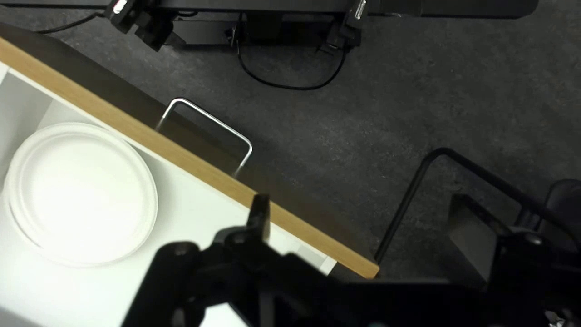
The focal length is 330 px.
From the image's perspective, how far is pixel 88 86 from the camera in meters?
0.31

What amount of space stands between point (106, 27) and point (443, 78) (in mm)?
1146

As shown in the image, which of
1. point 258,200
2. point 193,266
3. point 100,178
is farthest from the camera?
point 100,178

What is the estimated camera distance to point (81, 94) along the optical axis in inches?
11.66

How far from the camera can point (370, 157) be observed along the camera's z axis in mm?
1200

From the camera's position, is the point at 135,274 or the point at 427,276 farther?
the point at 427,276

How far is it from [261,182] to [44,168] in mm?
260

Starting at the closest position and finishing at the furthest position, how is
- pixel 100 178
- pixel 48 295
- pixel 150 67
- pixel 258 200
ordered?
pixel 258 200 < pixel 100 178 < pixel 48 295 < pixel 150 67

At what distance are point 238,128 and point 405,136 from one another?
0.60 metres

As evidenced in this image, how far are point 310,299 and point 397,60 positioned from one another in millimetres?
1203

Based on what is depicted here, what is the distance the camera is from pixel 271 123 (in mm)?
1156

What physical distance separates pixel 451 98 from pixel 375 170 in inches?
14.69

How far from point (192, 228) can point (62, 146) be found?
181mm

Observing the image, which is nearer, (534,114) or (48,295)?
(48,295)

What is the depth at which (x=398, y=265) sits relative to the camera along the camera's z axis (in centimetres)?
127.0

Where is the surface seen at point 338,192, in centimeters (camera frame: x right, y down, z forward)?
(16.8, 10.2, 120.9)

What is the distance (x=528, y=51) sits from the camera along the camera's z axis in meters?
1.19

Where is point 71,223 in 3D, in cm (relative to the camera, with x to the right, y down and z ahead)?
(-27.3, 7.3, 41.2)

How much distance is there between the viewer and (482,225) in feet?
0.43

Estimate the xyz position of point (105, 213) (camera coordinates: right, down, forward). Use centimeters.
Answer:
(-23.2, 6.1, 41.3)

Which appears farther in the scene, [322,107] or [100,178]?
[322,107]

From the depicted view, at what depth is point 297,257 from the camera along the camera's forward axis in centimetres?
9.8

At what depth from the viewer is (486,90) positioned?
1204mm
